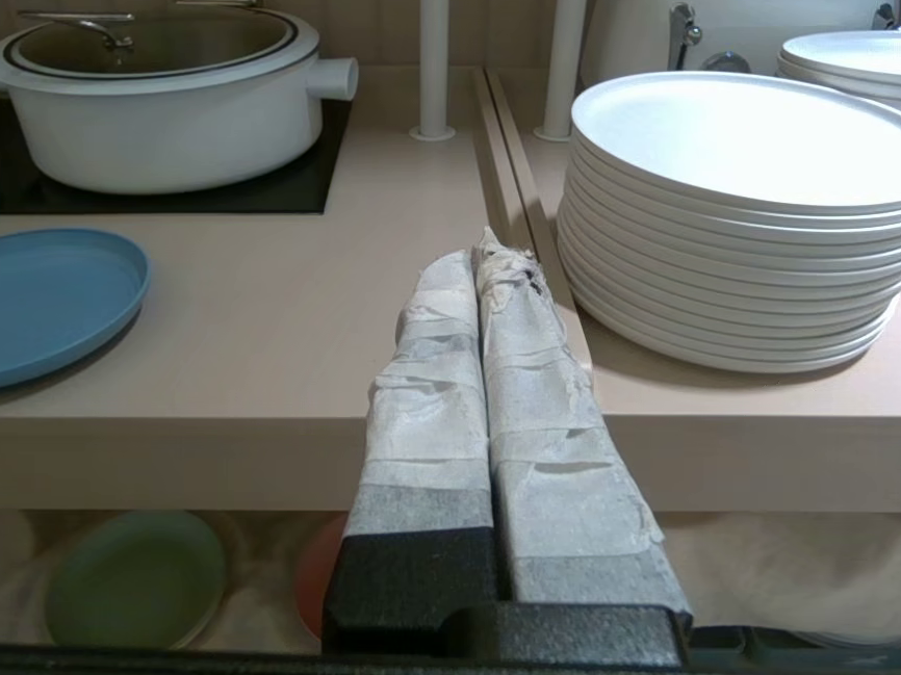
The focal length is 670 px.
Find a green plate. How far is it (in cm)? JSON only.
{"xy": [137, 582], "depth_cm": 75.5}
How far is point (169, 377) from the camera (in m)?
0.43
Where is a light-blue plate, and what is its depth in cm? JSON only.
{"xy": [7, 307], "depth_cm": 48.6}
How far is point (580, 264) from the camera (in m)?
0.46
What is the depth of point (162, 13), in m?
0.80
